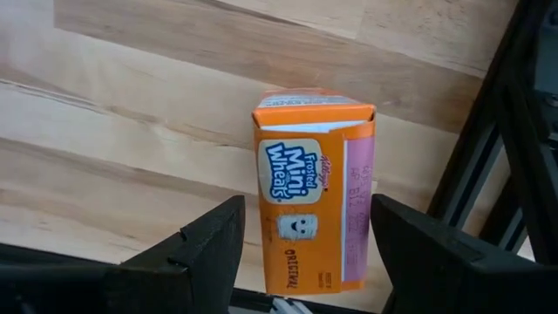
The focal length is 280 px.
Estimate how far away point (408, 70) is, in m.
0.206
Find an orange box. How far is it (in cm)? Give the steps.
Location: (315, 126)
Edge pixels: (259, 191), (370, 191)
Span in pixels = 370 − 259 = 111 px
True span ≈ 3.9 cm
Depth = focal length × true span ÷ span in pixels = 280 × 3.9 ÷ 111 = 9.8 cm
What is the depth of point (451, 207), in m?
0.221
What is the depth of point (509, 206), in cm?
22.3
